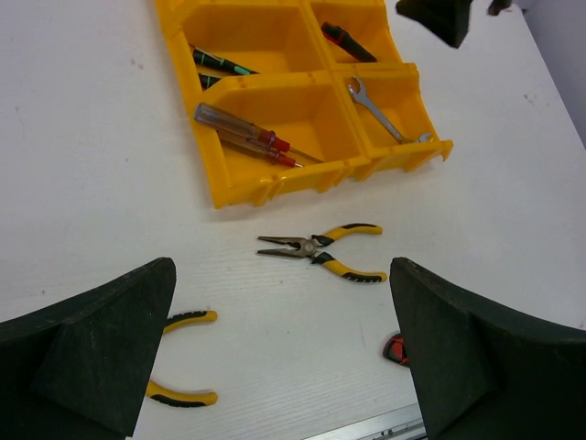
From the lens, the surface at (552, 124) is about 67.0 cm away.
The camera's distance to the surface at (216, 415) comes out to 34.6 cm.
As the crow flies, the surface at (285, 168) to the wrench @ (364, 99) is 13.1 cm.
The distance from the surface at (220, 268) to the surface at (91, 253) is 13.0 cm.
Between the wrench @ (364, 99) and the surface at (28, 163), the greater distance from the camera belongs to the wrench @ (364, 99).
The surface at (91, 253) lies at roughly 35.7 cm from the camera.
